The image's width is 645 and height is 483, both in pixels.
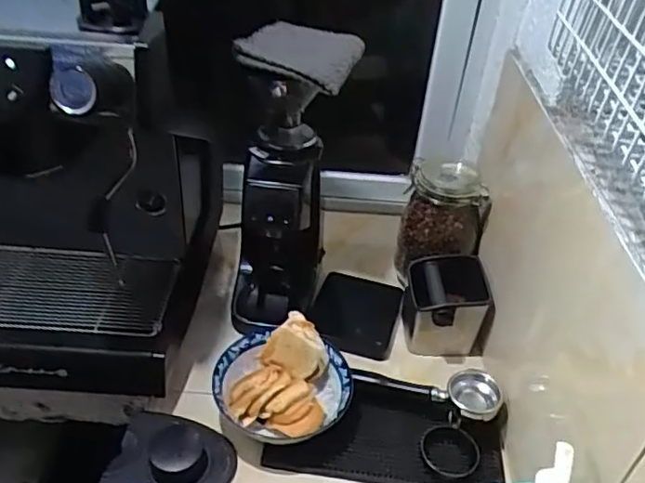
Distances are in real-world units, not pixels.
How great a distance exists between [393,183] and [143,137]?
593mm

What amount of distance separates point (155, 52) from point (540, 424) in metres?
0.63

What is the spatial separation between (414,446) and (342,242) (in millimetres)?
453

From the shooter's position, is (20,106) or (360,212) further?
(360,212)

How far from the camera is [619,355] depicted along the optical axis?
52.0 cm

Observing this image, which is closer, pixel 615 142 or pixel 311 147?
pixel 615 142

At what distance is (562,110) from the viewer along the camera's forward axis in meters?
0.71

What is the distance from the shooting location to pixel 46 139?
62.5cm

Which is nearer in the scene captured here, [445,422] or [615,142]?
[615,142]

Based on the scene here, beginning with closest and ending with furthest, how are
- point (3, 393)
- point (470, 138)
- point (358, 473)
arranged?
1. point (358, 473)
2. point (3, 393)
3. point (470, 138)

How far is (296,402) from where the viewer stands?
2.396 ft

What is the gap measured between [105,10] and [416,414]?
610 millimetres

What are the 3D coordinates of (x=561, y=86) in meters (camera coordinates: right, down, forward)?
(0.280, -0.181, 0.695)

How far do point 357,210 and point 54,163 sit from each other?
651 mm

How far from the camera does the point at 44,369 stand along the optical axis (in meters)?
0.73

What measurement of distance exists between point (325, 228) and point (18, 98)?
0.65 m

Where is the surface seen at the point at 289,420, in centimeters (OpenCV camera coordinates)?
(-4.0, 21.8, 72.5)

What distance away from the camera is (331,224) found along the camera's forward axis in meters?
1.15

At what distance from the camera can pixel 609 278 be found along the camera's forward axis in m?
0.52

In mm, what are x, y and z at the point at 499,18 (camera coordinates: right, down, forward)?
(277, -350, 930)

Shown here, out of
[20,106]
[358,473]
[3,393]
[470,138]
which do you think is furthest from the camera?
[470,138]

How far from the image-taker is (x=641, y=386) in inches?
19.79

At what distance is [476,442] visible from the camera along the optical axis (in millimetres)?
746
